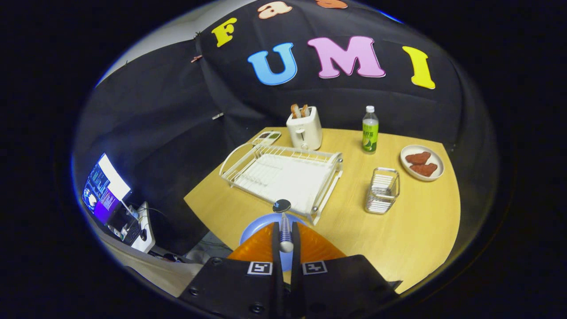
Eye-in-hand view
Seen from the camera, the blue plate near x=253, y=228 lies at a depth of 0.372 m.
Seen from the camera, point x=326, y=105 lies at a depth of 0.738 m.
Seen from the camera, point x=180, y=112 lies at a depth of 0.773 m.
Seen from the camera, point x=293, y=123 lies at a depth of 0.573 m.
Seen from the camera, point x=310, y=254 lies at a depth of 0.081 m.
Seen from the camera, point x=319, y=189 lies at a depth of 0.360 m.
